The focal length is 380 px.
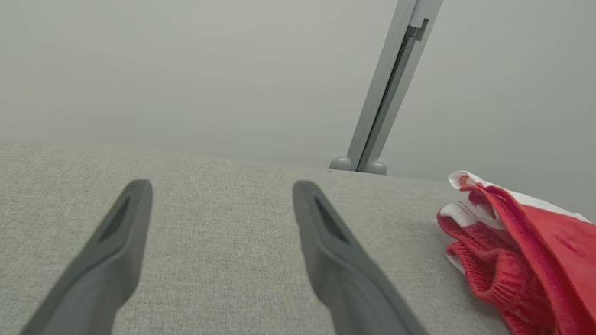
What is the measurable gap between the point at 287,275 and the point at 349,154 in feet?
1.677

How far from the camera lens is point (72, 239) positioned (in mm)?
236

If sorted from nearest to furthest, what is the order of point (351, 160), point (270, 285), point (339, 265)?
point (339, 265)
point (270, 285)
point (351, 160)

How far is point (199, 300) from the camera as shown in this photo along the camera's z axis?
21.8cm

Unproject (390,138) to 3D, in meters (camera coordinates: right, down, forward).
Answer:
(0.171, -0.056, 0.741)

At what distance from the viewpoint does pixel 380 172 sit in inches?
30.36

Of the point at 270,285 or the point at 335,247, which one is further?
the point at 270,285

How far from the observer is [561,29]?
2.221 ft

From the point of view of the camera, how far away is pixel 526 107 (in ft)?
2.442

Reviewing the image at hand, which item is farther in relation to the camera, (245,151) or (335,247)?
(245,151)

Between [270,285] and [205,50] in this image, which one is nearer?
[270,285]

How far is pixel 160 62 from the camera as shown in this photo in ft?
1.969

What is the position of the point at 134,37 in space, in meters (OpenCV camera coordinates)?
(-0.265, -0.215, 0.573)

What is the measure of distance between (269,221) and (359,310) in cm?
23.5

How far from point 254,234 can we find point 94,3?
493mm

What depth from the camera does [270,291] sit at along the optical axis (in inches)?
9.37

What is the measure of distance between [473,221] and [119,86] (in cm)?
56.3

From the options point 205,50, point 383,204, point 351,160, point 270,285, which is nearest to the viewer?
point 270,285

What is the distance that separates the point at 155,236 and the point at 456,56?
604 millimetres

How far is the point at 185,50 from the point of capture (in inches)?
23.52

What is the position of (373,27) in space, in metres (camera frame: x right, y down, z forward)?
(0.120, -0.228, 0.631)

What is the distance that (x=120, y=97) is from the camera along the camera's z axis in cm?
61.6
